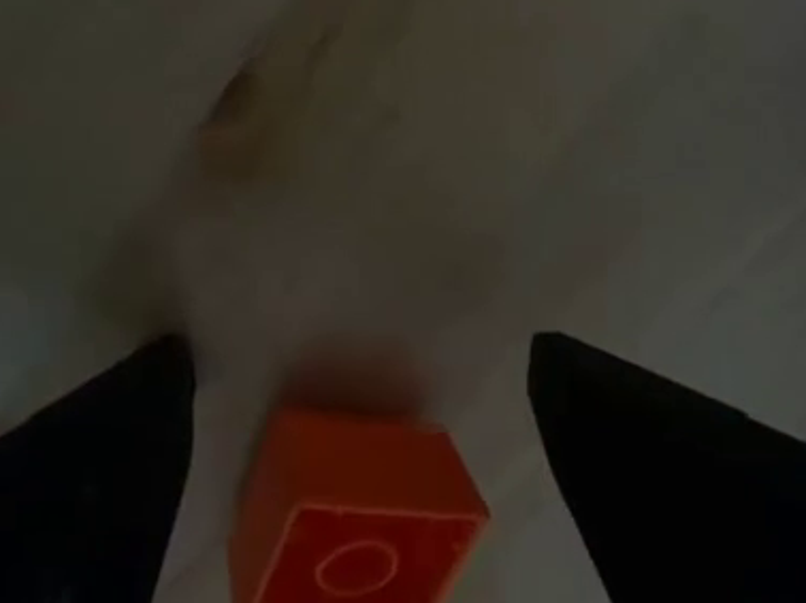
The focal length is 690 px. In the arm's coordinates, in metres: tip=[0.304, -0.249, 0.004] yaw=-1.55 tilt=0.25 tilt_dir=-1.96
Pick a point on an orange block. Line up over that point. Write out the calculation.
Orange block: pixel (355, 518)
Where the gripper would land: (360, 346)
Offset right in the picture ≈ -0.005 m
Offset up in the picture ≈ -0.020 m
Picture right, in the arm's axes = (cos(yaw), sin(yaw)) = (cos(-1.55), sin(-1.55)) = (0.021, -1.000)
Picture up, in the arm's axes = (-sin(yaw), cos(yaw)) = (1.000, 0.021)
Move = offset right · picture right + offset up · picture up = -0.005 · (0.021, -1.000) + (-0.020) · (1.000, 0.021) = (-0.020, 0.005) m
Target = tip + move = (0.304, -0.249) + (-0.020, 0.005) = (0.284, -0.244) m
Length of the move = √((-0.020)² + 0.005²) = 0.021 m
Lined up before the move (within 0.02 m)? 0.021 ≥ 0.02, so no
